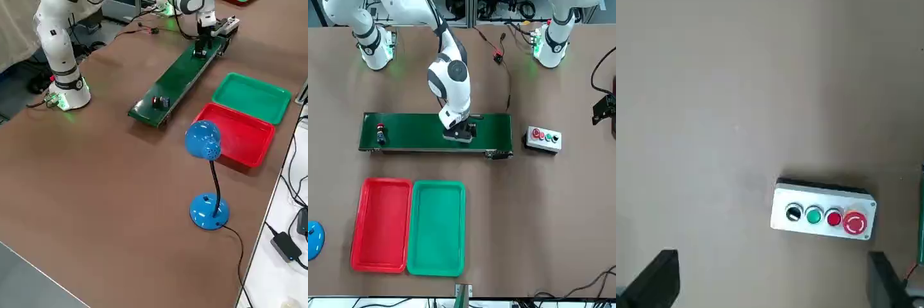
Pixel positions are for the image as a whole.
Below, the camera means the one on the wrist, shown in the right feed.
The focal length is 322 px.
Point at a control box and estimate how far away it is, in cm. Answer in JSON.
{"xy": [824, 212], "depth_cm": 52.7}
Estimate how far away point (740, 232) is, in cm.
60.7
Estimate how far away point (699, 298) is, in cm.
63.3
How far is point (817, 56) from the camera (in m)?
0.548
